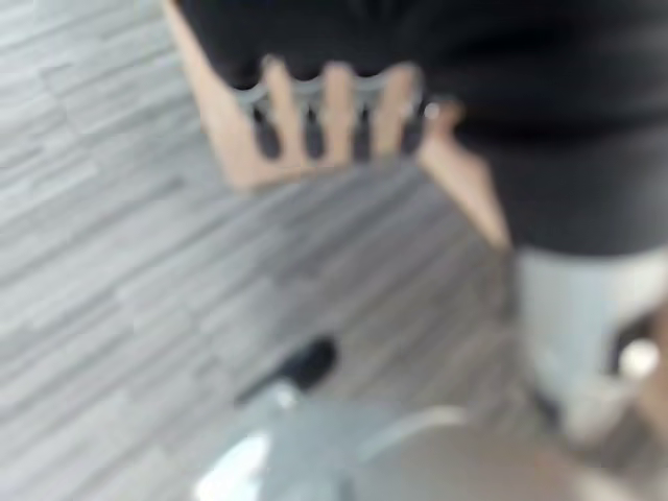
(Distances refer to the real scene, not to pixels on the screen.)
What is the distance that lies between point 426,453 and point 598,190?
0.530ft

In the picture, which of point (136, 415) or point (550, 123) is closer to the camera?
point (550, 123)

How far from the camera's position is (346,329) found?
1.806 ft

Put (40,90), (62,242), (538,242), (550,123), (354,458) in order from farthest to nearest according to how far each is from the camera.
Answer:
1. (40,90)
2. (62,242)
3. (354,458)
4. (538,242)
5. (550,123)

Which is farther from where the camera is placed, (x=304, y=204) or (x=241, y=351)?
(x=304, y=204)

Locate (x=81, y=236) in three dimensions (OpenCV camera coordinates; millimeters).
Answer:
(-462, -60, 582)

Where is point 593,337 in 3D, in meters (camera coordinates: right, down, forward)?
(0.078, 0.021, 0.102)

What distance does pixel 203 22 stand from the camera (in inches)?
3.28

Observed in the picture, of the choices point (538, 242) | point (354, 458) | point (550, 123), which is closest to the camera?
point (550, 123)

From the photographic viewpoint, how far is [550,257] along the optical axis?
0.287 feet

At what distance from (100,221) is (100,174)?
0.10m

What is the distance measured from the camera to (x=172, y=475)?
47.0 centimetres

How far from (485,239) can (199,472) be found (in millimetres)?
618

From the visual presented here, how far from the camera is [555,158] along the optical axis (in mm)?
67

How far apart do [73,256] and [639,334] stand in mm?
731

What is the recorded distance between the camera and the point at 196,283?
0.56m

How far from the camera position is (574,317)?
99mm

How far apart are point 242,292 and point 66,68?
650mm

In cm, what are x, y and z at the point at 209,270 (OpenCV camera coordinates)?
(-23.1, 0.2, 57.0)

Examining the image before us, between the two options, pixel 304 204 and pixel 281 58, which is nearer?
pixel 281 58

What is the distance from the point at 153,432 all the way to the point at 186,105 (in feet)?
2.04

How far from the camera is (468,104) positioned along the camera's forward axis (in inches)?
2.84

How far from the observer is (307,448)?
22.1 centimetres
